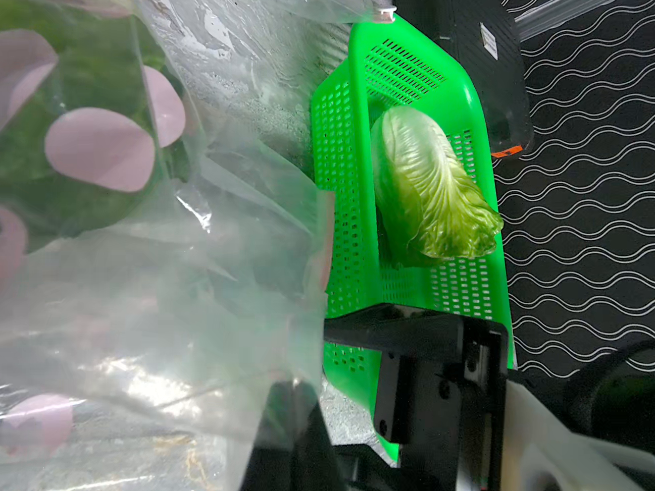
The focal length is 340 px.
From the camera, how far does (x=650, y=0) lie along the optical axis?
614 mm

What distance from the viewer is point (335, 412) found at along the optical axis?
14.13 inches

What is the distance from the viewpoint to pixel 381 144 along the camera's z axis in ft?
1.27

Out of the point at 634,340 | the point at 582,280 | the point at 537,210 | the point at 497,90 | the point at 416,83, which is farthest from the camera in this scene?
the point at 537,210

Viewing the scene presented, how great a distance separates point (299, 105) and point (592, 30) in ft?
2.23

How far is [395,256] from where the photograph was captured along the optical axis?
0.41 meters

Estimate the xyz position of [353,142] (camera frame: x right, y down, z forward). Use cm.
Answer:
(2.1, -8.5, 29.1)

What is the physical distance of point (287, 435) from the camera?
7.6 cm

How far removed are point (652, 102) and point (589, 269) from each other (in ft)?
0.94

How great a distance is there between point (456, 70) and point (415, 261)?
0.740 ft

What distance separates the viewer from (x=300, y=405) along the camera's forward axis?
8.5cm

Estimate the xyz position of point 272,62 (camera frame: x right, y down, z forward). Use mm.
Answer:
(-56, -173, 323)

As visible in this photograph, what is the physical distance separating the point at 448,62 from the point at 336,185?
0.21 meters

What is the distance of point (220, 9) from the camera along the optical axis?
282 millimetres

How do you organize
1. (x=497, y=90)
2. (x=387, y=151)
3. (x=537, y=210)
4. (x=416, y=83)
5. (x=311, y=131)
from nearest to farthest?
(x=311, y=131)
(x=387, y=151)
(x=416, y=83)
(x=497, y=90)
(x=537, y=210)

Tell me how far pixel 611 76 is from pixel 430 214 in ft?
1.88

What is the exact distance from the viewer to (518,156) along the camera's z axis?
0.75 metres

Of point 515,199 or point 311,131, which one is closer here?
point 311,131

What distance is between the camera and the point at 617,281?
64.9cm

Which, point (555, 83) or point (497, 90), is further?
point (555, 83)

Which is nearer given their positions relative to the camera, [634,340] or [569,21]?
[634,340]

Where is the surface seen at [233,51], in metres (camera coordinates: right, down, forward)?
(-0.087, -0.167, 0.290)

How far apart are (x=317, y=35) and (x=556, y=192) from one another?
0.59 metres
